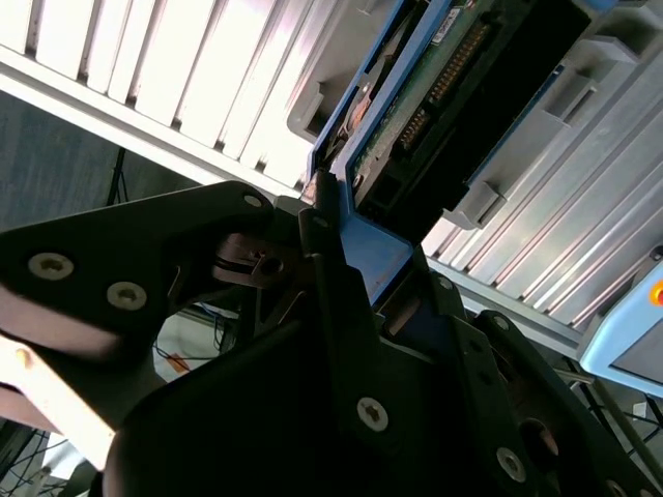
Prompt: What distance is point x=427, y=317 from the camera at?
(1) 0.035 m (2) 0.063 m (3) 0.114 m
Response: 3

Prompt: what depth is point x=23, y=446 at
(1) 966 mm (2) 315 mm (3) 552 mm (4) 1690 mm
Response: 4

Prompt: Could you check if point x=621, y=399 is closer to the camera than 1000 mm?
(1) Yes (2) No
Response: 2

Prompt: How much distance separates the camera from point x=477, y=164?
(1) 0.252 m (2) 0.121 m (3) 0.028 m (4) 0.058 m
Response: 2

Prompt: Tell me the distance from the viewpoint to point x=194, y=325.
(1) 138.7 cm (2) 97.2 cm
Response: 1

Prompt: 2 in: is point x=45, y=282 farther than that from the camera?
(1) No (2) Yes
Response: 2

